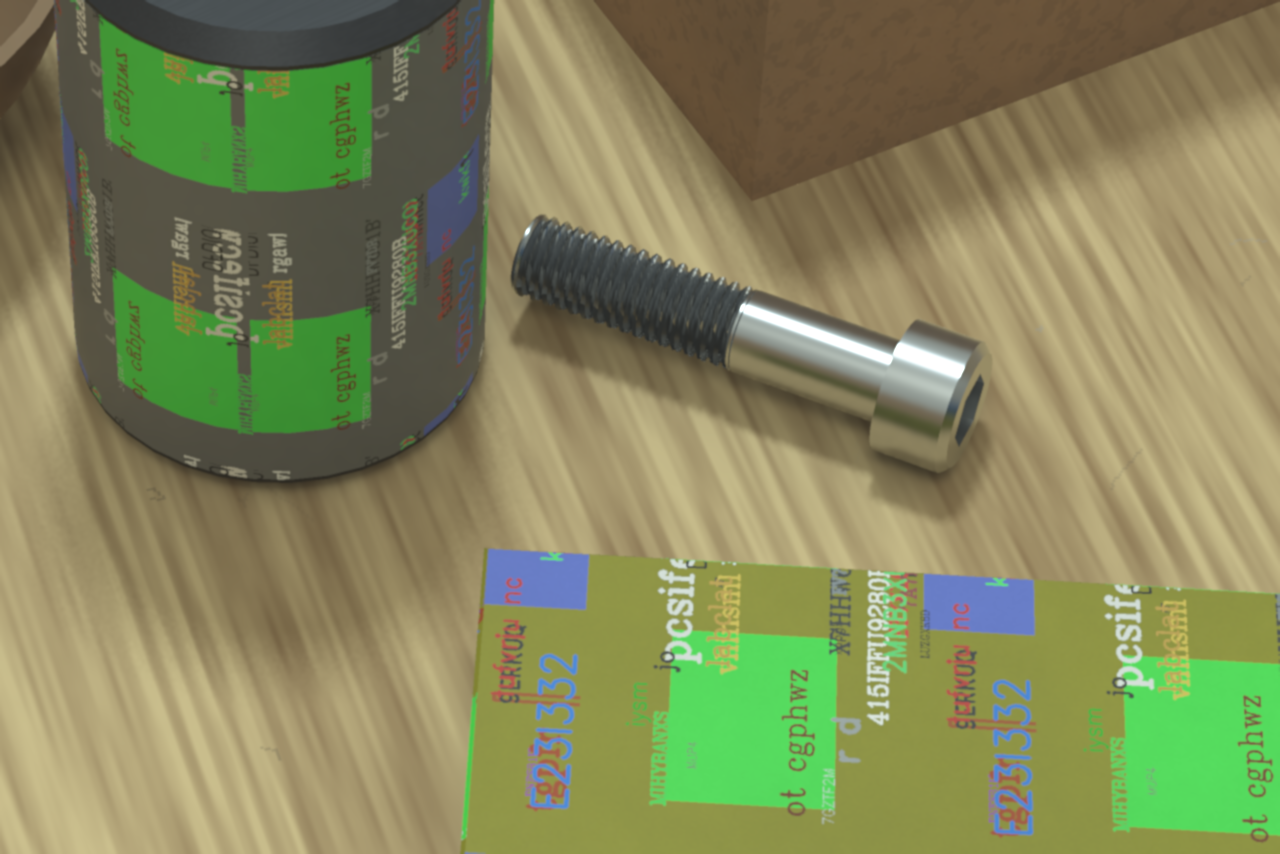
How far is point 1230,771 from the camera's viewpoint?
2.661ft

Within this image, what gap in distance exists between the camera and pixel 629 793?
31.61 inches

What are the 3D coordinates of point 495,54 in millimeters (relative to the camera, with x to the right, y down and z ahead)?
(-28, -72, 954)

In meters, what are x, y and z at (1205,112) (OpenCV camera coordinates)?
(0.109, -0.060, 0.952)

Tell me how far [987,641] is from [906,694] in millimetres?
18

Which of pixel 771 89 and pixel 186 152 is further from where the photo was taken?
pixel 771 89

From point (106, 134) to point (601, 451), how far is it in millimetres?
116

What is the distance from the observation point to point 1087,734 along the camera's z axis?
815mm

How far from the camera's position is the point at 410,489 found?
880mm

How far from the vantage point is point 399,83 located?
0.81m

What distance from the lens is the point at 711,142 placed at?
3.079 ft

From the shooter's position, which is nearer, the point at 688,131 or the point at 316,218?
the point at 316,218

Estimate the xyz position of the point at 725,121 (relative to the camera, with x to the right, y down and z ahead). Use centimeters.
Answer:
(1.6, -5.7, 92.9)

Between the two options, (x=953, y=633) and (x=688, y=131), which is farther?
(x=688, y=131)

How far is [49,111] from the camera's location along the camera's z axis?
3.081 ft

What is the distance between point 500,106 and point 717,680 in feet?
0.55

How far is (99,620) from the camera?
85.7cm

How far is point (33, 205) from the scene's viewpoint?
92.2cm

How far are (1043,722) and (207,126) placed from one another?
168 millimetres

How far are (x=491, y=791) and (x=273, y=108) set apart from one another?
0.381 feet

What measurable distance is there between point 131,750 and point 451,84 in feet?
0.41
